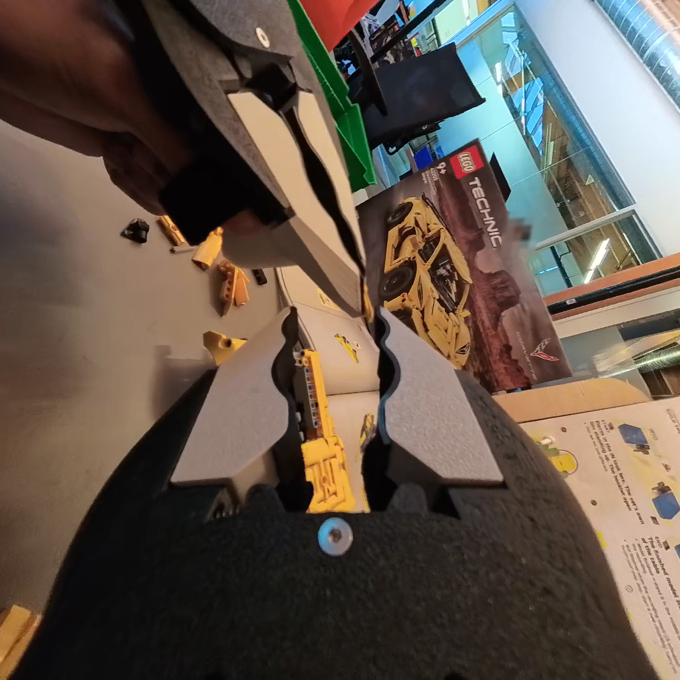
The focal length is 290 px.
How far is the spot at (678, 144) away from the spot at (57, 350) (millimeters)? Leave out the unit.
4831
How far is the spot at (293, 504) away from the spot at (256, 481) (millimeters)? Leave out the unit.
137
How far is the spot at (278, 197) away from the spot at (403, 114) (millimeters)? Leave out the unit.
1279
